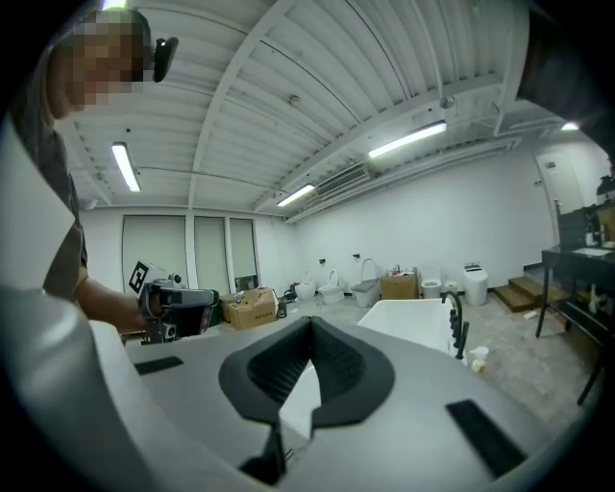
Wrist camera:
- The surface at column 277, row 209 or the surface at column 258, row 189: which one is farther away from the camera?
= surface at column 277, row 209
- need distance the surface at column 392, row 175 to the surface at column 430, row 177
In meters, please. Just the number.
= 0.86
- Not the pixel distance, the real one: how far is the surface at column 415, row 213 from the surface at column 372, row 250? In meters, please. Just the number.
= 1.29
